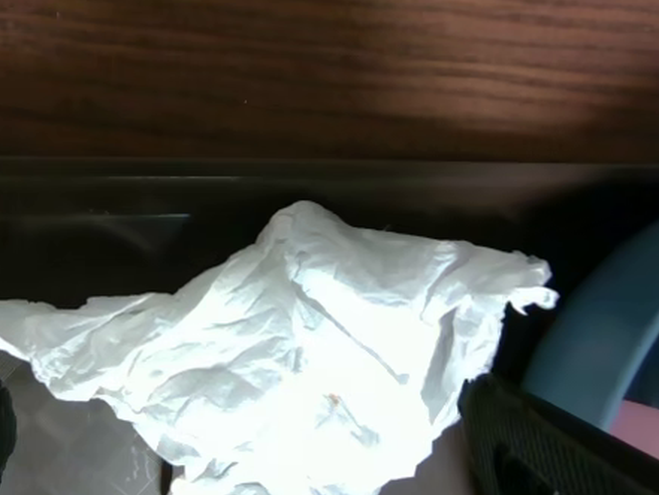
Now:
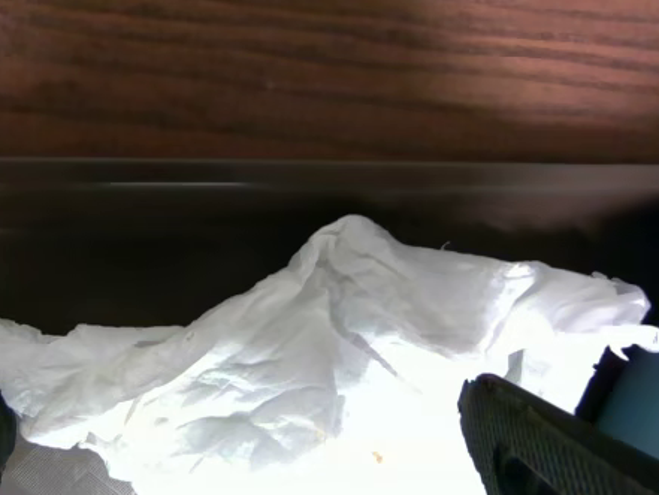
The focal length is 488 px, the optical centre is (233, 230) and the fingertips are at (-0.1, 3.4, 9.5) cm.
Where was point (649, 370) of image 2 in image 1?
[555, 327]
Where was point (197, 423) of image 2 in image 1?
[185, 373]
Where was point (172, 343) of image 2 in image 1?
[163, 309]
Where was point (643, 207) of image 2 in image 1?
[553, 197]
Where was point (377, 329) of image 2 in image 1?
[329, 294]
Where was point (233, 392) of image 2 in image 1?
[214, 347]
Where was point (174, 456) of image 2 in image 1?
[167, 400]
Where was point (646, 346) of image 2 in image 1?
[541, 303]
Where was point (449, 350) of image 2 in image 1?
[389, 310]
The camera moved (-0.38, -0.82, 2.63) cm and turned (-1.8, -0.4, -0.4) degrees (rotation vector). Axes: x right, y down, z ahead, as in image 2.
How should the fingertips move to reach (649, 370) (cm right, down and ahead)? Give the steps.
Same point in image 1: (555, 327)
Lens distortion: small
With the camera's turn undone = (555, 327) rotated by (1.8, 0.4, 0.4) degrees = (557, 314)
Parallax in x = 557 - 649 = -92 px
Pixels from centre = 557 - 233 = 324 px
Depth = (focal length * move right - pixels from centre * move ahead) / parallax = (488 * (-0.38) - 324 * 2.63) / (-92) = (-185.44 - 852.12) / (-92) = -1037.56 / (-92) = 11.3 cm
Right of the camera ~ 9.8 cm
Down from the camera ~ 3.3 cm
Offset = (right, down, depth) - fingertips = (9.8, 3.3, 11.3) - (-0.1, 3.4, 9.5) = (9.9, -0.1, 1.8) cm
If I closed now, would that point be between the fingertips? no
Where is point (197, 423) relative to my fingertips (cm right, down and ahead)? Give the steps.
Same point in image 1: (185, 373)
Lens distortion: small
With the camera's turn undone = (185, 373) rotated by (1.8, 0.4, 0.4) degrees = (188, 356)
Parallax in y = 356 - 423 = -67 px
Pixels from centre = 356 - 230 = 126 px
Depth = (focal length * move down - pixels from centre * move ahead) / parallax = (488 * (-0.82) - 126 * 2.63) / (-67) = (-400.16 - 331.38) / (-67) = -731.54 / (-67) = 10.9 cm
Right of the camera = (x - centre x) * depth / focal length = (197 - 233) * 10.9 / 488 = -0.8 cm
Down from the camera = (y - centre y) * depth / focal length = (423 - 230) * 10.9 / 488 = 4.3 cm
Offset = (right, down, depth) - fingertips = (-0.8, 4.3, 10.9) - (-0.1, 3.4, 9.5) = (-0.7, 0.9, 1.4) cm
If I closed now, would that point be between the fingertips? maybe
